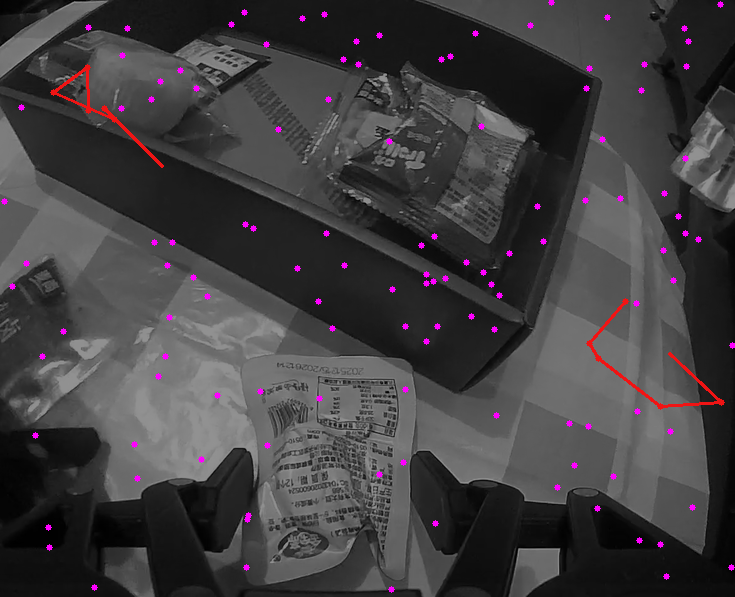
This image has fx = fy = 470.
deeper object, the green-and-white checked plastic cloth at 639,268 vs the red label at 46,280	The green-and-white checked plastic cloth
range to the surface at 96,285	8.0 inches
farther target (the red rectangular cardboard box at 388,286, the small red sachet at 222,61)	The small red sachet
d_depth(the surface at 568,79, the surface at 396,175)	1.4 inches
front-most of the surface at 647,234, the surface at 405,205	The surface at 405,205
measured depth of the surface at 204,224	7.4 inches
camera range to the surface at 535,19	38.1 inches
